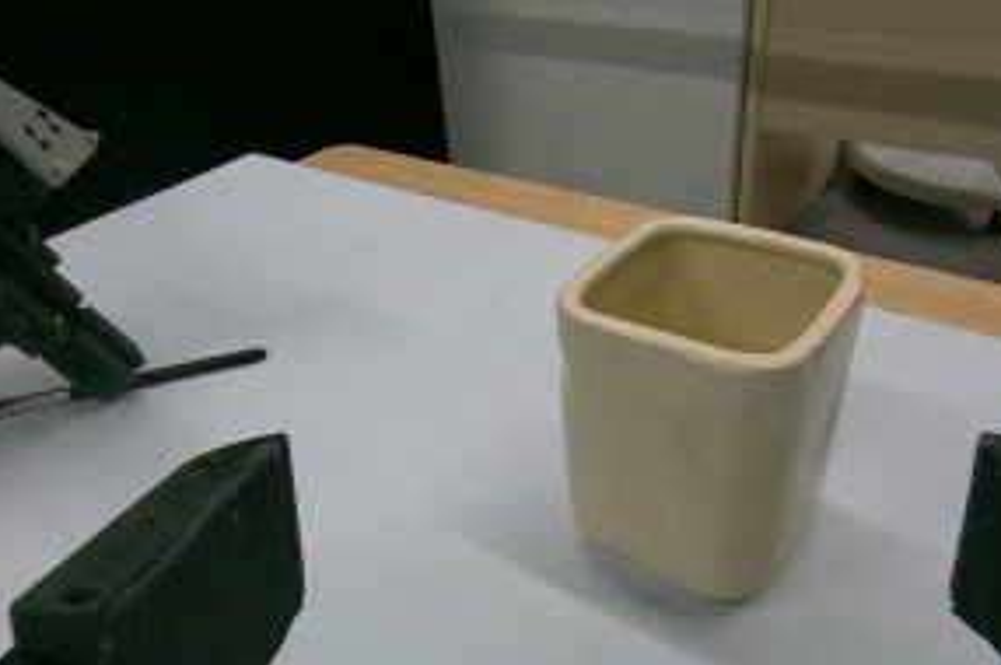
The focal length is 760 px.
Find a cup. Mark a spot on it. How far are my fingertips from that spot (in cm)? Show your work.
Where the fingertips would meet: at (619, 463), depth ≈ 11.2 cm
Cup: at (712, 400), depth ≈ 21.3 cm
Ahead = object depth - fingertip depth = 21.3 - 11.2 = 10.1 cm
Right of the fingertips ≈ 3.4 cm
Down from the fingertips ≈ -1.2 cm
Total distance = sqrt(ahead^2 + right^2 + down^2) = sqrt(10.1^2 + 3.4^2 + (-1.2)^2) = 10.7 cm
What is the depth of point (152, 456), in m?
0.359
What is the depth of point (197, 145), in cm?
125.8
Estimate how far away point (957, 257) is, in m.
1.665
